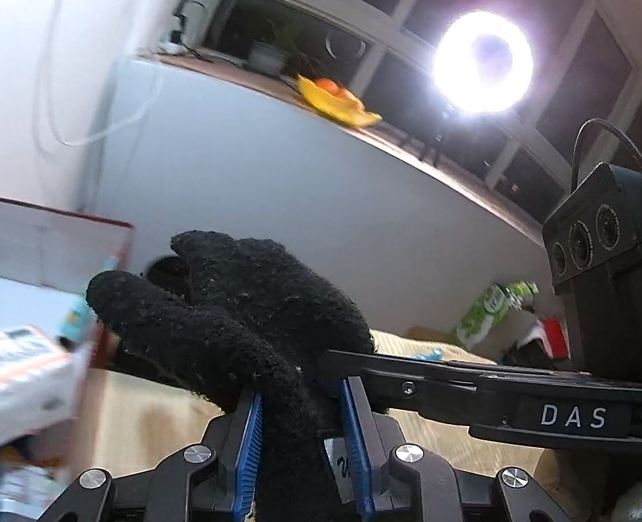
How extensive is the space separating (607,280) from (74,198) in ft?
2.459

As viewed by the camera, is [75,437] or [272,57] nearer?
[75,437]

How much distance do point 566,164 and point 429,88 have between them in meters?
1.094

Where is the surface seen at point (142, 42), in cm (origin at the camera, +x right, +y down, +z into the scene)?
(-36.3, -47.3, 56.4)

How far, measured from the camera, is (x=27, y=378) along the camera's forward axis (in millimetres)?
146

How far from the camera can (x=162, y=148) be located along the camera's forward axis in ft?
2.059

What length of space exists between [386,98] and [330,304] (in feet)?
4.807

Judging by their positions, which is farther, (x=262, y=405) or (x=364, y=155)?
(x=364, y=155)

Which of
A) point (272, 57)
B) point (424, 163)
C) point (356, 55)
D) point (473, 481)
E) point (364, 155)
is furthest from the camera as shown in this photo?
point (356, 55)

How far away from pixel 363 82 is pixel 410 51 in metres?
0.255

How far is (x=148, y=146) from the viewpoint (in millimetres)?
616

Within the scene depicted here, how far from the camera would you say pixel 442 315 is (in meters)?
1.089

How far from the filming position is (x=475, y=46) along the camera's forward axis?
2.343ft

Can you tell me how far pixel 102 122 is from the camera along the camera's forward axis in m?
0.549

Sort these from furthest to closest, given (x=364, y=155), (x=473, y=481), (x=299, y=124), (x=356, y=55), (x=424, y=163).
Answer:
(x=356, y=55) → (x=424, y=163) → (x=364, y=155) → (x=299, y=124) → (x=473, y=481)

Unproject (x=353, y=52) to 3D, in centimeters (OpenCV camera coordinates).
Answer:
(13.7, -85.3, 125.4)

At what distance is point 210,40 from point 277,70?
0.316 meters

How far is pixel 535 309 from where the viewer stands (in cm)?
116.3

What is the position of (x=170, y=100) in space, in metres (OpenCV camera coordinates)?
(-0.281, -0.312, 0.578)

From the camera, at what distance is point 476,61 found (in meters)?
0.742

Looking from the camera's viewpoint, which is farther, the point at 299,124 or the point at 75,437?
the point at 299,124

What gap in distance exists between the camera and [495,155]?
1655mm

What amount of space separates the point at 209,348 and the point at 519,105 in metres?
1.941
